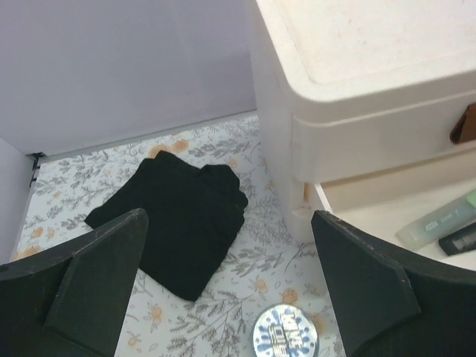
How far is the black cloth at 194,206 from my fingertips in cm? No need to be exact. Spell it out. twenty-seven centimetres
side-to-side offset of the green highlighter at 455,215 from fingertips
Answer in cm. No need to be exact. Spell it out. twenty-two centimetres to the right
What's the approach distance from the fingertips to the green highlighter at 455,215 in cm? No need to be exact. Spell it out. seven centimetres
